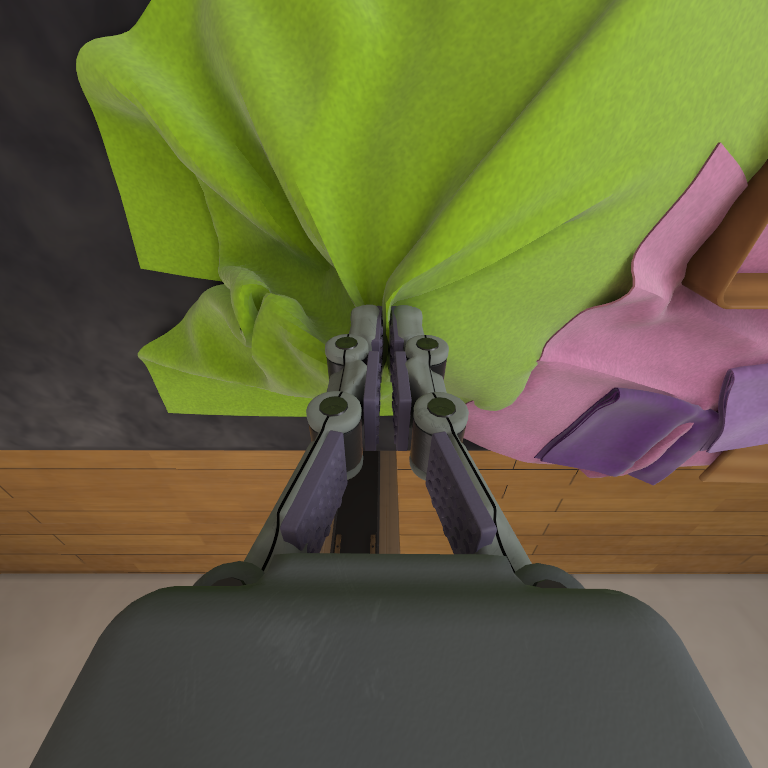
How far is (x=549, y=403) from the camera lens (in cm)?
31.4

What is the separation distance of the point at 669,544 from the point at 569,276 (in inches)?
107.46

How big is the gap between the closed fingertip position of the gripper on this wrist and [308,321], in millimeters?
70

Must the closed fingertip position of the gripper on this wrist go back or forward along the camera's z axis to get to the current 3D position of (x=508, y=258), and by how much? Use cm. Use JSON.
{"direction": "forward", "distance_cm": 2.0}

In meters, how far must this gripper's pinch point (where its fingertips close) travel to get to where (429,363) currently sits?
0.028

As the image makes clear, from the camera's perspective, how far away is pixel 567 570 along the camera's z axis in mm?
2335

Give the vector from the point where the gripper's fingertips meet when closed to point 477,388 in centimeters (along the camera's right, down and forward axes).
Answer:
(6.6, 1.7, 11.3)

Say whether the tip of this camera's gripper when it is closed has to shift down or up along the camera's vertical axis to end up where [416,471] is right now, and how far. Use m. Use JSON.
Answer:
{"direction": "down", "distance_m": 0.040}

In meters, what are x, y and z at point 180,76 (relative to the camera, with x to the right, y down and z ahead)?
(-0.111, -0.167, 0.191)

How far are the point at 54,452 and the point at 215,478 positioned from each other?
2.320ft

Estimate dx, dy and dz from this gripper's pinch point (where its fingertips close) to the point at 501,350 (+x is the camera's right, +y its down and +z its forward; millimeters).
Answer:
(71, -7, 75)

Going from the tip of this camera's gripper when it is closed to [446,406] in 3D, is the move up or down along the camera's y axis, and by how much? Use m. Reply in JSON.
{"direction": "down", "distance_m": 0.019}

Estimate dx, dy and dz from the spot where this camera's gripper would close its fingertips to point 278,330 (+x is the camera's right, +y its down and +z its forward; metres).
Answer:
(-0.056, -0.014, 0.044)

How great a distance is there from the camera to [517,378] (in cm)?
25.4

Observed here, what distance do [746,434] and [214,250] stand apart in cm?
52.6

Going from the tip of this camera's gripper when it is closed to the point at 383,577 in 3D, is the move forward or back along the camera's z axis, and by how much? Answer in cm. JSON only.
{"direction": "back", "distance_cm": 8.7}

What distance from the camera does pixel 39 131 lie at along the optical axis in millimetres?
217

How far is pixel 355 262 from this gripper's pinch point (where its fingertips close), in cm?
5.3

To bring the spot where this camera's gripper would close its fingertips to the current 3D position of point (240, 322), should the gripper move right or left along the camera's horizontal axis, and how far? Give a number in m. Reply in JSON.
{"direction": "left", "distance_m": 0.077}

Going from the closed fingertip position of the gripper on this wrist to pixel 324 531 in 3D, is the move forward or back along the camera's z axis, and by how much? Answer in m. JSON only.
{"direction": "back", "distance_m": 0.052}
